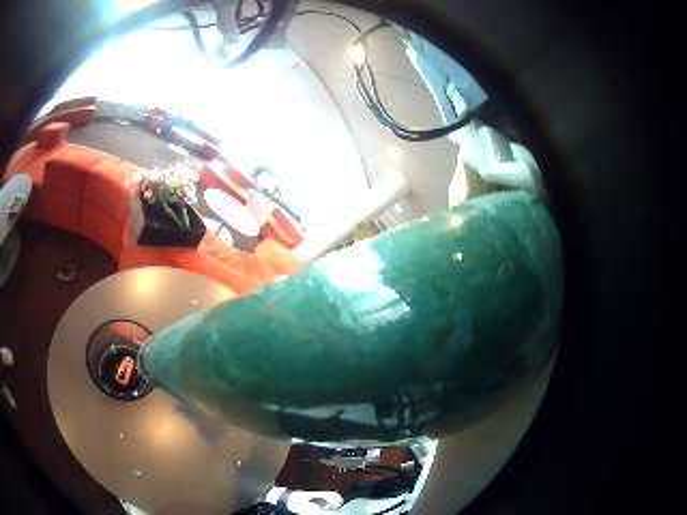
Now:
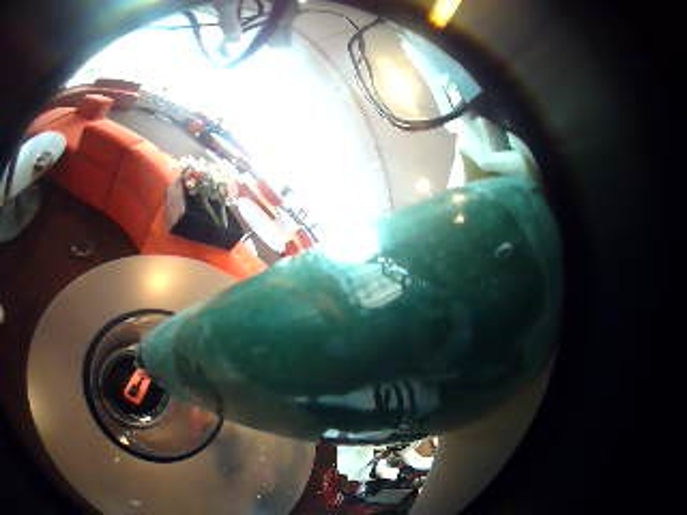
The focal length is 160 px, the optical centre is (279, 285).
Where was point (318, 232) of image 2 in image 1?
[298, 211]
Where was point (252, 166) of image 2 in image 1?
[220, 151]
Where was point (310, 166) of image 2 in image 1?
[277, 144]
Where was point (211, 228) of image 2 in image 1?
[175, 231]
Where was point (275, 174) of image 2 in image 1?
[249, 156]
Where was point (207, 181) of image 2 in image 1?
[163, 186]
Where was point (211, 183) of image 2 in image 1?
[167, 188]
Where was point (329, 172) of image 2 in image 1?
[298, 147]
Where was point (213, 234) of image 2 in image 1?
[178, 237]
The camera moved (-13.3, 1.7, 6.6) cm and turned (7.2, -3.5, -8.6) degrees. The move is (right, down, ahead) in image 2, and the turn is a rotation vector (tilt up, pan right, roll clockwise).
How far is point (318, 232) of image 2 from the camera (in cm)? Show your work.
In image 1: (298, 211)
Lens distortion: small
Without the rotation = (298, 211) rotated by (-7.2, 3.5, 8.6) degrees = (316, 238)
Disparity in y = 238 − 232 = 6 px, too small to triangulate
Depth ≈ 478.8 cm
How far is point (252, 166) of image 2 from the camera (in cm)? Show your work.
In image 1: (220, 151)
Lens distortion: too large to triangulate
Depth ≈ 401.7 cm
